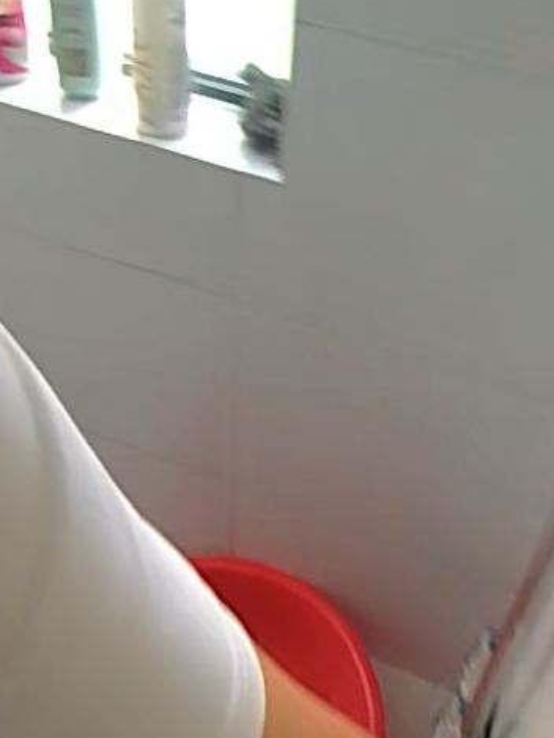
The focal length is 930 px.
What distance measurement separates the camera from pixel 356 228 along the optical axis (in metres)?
1.119

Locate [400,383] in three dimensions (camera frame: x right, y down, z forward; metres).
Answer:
(0.172, 0.019, 1.285)

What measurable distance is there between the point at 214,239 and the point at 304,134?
20.6 centimetres

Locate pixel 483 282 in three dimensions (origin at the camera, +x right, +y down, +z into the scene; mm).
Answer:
(256, -107, 1133)

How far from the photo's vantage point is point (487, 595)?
1.440 m

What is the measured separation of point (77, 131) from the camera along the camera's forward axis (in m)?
1.134

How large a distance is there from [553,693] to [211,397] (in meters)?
0.701

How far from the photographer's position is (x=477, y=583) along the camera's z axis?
1.436 metres

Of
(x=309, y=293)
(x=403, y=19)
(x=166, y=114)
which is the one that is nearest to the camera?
(x=403, y=19)

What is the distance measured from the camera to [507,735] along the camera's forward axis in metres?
0.923

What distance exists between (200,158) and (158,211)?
11.6 centimetres

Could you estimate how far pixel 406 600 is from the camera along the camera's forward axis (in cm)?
148.5

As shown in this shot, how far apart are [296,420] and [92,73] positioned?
1.881 ft

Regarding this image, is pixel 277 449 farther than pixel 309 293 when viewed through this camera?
Yes

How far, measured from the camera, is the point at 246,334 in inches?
50.80

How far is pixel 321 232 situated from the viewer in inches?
44.68

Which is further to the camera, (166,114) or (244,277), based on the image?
(244,277)

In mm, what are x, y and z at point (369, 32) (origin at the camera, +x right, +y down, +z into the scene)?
(92, -338, 907)

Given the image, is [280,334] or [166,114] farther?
[280,334]

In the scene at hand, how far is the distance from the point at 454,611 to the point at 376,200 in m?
0.714

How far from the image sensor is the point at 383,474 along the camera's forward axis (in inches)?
55.25

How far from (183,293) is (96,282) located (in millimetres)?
130

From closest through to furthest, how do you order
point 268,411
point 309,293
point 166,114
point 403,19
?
1. point 403,19
2. point 166,114
3. point 309,293
4. point 268,411
